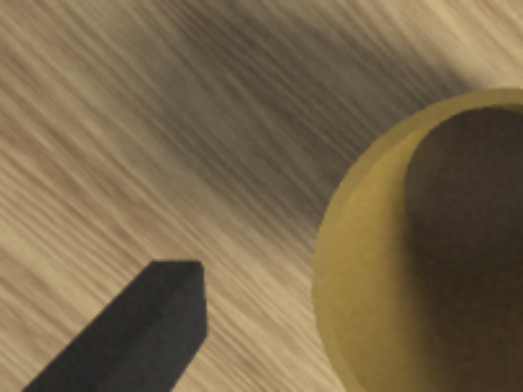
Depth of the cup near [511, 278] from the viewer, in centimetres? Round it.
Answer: roughly 21 cm
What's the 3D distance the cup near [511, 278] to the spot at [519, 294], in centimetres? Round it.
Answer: roughly 1 cm
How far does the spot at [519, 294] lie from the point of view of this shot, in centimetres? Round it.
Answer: roughly 21 cm
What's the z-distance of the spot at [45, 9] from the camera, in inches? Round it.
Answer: roughly 9 in
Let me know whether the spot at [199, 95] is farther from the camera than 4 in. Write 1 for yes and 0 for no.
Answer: 1
